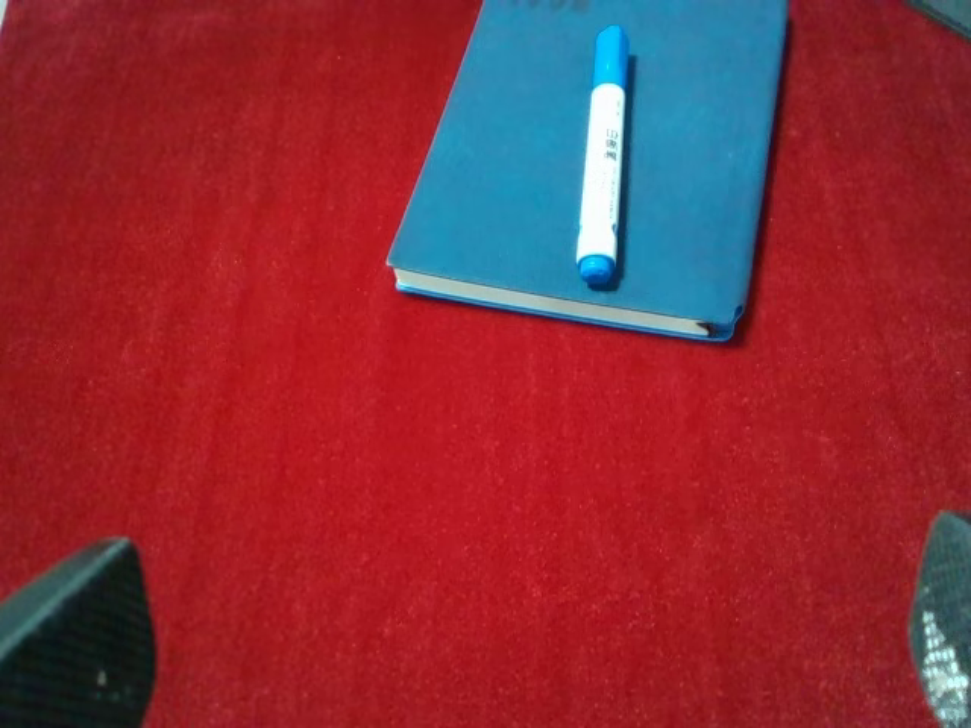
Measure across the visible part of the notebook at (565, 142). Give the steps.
True size ~ 15.4 cm
Endpoints: (439, 123), (765, 173)
Size in the image = sqrt((765 - 439)**2 + (173 - 123)**2) = 330 px
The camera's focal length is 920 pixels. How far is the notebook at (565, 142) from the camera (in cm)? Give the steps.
Distance = focal length * true size / size in the image = 920 * 15.4 / 330 = 42.9 cm
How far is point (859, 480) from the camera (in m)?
0.357
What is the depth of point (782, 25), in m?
0.469
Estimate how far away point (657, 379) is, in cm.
38.7
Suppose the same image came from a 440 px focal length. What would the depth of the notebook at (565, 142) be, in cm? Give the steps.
Distance = focal length * true size / size in the image = 440 * 15.4 / 330 = 20.5 cm
